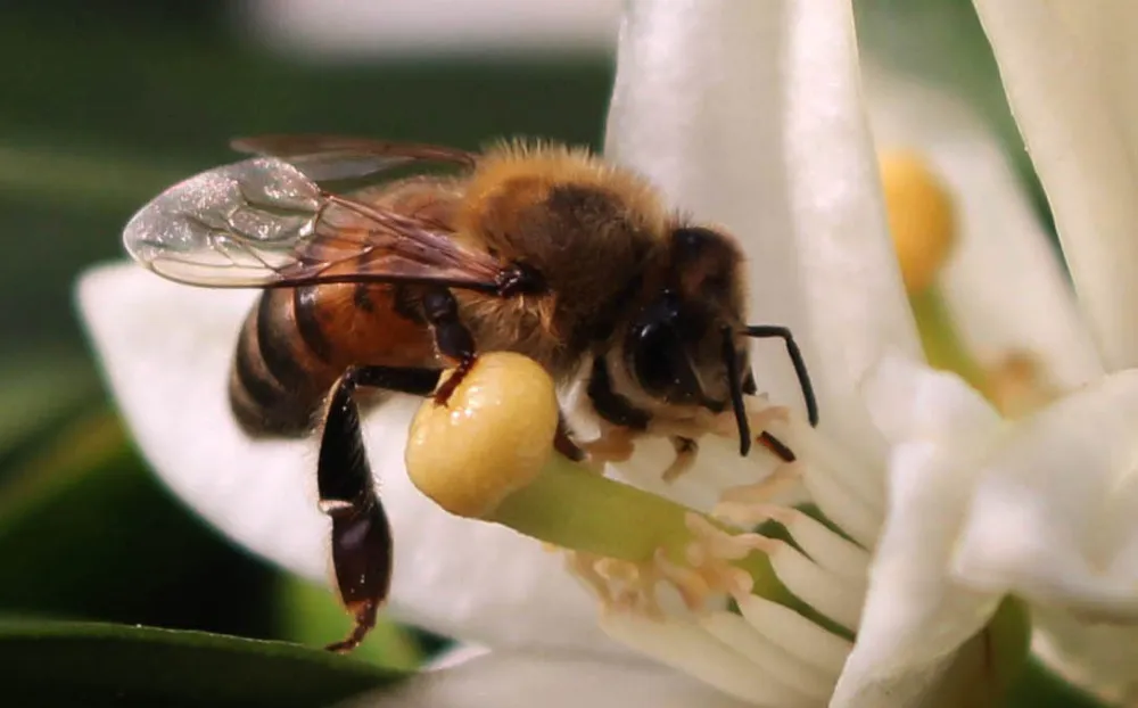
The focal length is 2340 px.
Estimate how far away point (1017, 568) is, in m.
0.04
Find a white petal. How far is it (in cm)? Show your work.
Position in the image: (279, 475)
Opposite edges: (79, 297), (620, 648)
Apparent size = sqrt((620 - 79)^2 + (648 - 297)^2) = 645 px
True size ≈ 1.7 cm
Depth = focal length * true size / apparent size = 2340 * 1.7 / 645 = 6.2 cm
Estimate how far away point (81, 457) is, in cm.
7.0
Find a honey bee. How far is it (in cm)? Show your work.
Position in the image: (454, 301)
Opposite edges: (130, 249), (790, 335)
Apparent size = sqrt((790 - 130)^2 + (335 - 249)^2) = 666 px
True size ≈ 1.5 cm
Depth = focal length * true size / apparent size = 2340 * 1.5 / 666 = 5.3 cm
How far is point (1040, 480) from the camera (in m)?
0.04
